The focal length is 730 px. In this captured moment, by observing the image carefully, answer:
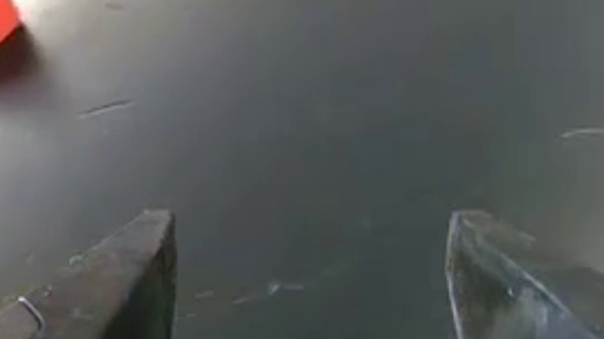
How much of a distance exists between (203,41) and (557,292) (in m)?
0.162

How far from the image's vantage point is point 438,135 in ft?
0.643

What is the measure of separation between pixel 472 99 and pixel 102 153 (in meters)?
0.104

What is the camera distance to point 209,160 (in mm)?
200

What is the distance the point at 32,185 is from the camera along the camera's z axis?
0.202m

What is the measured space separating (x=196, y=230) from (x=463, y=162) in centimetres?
7.1

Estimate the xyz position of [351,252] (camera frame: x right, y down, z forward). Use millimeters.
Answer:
(12, 20, 181)

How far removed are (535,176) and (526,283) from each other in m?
0.109

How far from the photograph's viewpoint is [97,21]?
0.762 ft

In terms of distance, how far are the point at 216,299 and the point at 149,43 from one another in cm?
8.9

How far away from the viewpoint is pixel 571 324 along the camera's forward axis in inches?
2.99

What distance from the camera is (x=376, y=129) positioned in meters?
0.199

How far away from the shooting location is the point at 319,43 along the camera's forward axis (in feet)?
0.711

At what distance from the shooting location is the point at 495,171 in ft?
0.619

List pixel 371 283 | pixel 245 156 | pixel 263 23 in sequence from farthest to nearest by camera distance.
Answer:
1. pixel 263 23
2. pixel 245 156
3. pixel 371 283

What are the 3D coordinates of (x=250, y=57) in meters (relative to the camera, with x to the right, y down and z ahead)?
(-0.016, -0.034, 0.217)

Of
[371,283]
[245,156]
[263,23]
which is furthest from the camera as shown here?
[263,23]

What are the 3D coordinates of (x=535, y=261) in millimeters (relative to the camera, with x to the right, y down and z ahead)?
(28, 11, 90)

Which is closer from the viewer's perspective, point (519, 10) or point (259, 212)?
point (259, 212)

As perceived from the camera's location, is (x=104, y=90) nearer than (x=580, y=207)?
No

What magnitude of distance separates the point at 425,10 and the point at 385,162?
0.055 meters

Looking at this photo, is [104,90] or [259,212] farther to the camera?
[104,90]

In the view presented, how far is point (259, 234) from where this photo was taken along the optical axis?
18.7 cm
